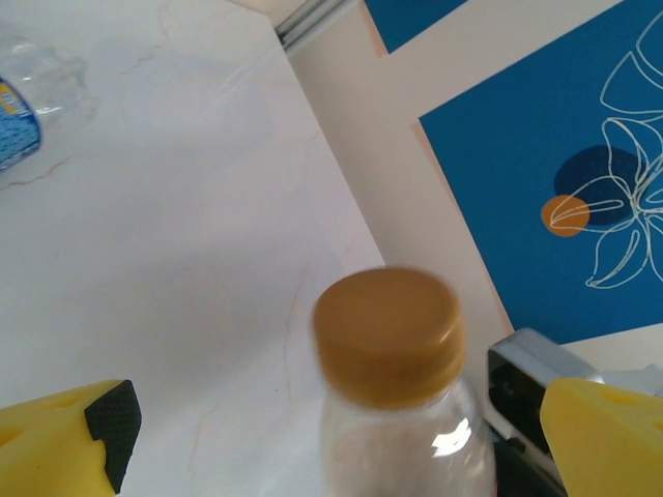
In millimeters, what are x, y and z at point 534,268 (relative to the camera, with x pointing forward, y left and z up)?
(620, -309, -32)

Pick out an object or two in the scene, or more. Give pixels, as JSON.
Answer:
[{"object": "amber cap", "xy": [390, 330]}, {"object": "blue-labelled clear bottle", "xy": [21, 114]}]

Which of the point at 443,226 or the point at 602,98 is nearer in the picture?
the point at 602,98

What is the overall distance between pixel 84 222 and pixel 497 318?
599mm

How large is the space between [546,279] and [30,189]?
0.636 m

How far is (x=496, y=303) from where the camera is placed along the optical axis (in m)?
0.659

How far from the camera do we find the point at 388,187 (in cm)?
69.6

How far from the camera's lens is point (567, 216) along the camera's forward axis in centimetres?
58.3

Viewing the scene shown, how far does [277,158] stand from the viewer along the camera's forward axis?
1.697 feet

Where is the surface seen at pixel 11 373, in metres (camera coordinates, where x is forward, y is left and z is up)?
(0.227, 0.181, -0.071)

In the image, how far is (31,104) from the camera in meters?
0.291

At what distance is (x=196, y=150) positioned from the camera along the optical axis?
0.408 m

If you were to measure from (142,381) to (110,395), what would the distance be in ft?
0.744

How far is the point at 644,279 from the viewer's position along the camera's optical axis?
0.557m

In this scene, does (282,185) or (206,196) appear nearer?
(206,196)

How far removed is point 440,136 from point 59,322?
55.9 centimetres

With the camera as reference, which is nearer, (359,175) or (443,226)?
(443,226)

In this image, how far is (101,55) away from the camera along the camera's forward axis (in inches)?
13.94
